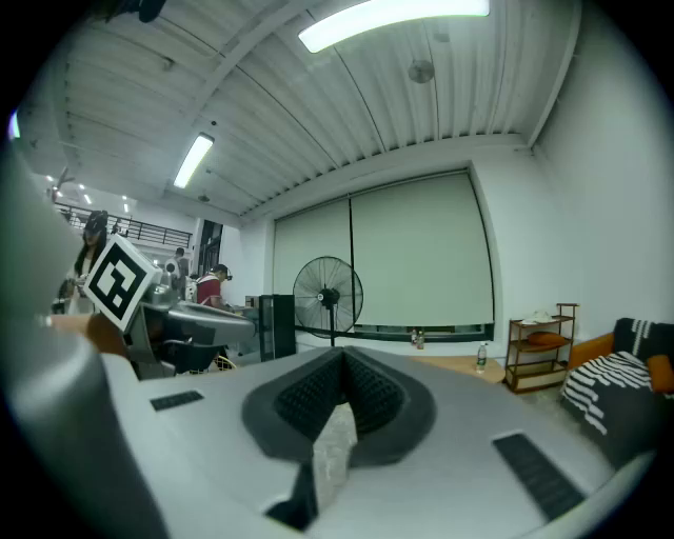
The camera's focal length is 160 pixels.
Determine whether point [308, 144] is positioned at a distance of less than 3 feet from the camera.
No.
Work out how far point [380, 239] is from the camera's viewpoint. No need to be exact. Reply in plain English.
The depth is 7 feet.
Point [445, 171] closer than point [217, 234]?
Yes.
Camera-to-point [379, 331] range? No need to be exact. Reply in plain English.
Looks like 7 feet.
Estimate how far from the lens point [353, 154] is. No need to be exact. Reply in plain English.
About 6 feet.
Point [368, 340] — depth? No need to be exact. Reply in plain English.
7 feet.
